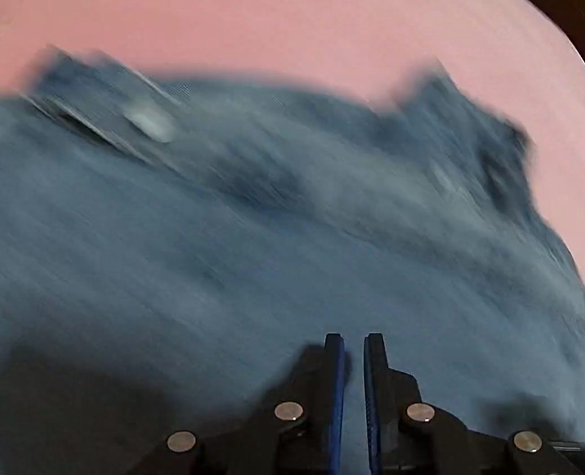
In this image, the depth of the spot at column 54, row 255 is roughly 11 centimeters.
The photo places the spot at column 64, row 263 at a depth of 11 centimeters.
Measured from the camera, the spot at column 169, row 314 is 12 centimeters away.
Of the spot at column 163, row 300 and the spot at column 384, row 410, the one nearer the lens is the spot at column 384, row 410.
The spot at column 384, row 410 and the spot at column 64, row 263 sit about 12 centimeters from each other.
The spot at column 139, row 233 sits 13 centimeters from the camera.
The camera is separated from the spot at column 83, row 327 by 11 centimeters.
